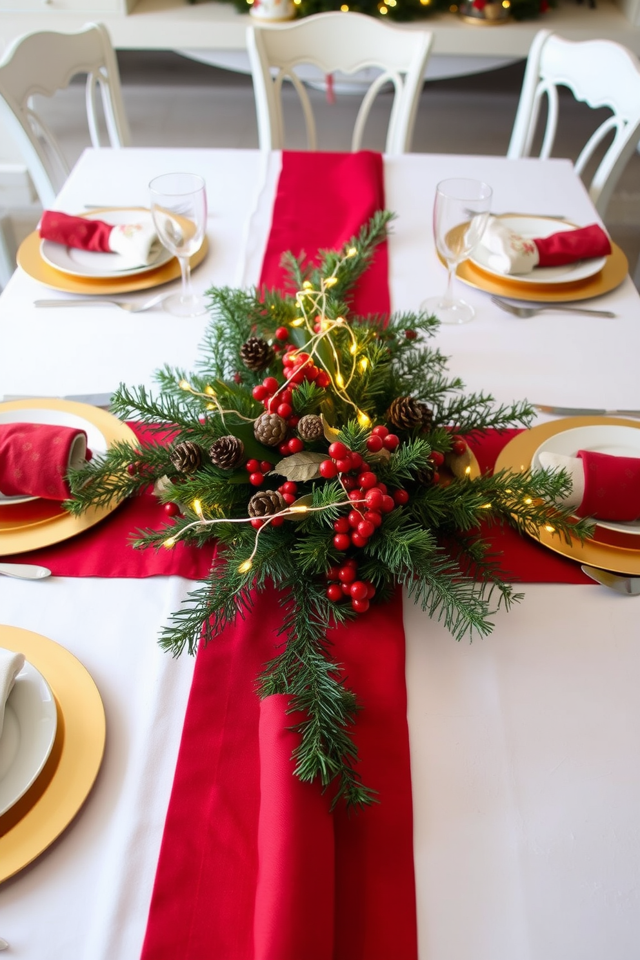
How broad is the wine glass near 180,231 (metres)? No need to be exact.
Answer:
Approximately 0.08 m.
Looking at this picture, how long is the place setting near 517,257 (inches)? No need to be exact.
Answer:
I'd say 13 in.
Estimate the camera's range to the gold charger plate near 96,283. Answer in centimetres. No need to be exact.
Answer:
Somewhere near 183 cm.
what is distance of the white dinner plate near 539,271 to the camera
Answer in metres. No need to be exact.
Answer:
Its depth is about 1.87 m.
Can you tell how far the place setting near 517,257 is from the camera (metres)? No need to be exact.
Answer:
It's roughly 1.83 m from the lens.
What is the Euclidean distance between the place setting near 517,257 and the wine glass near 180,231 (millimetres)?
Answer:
They're about 572 mm apart.
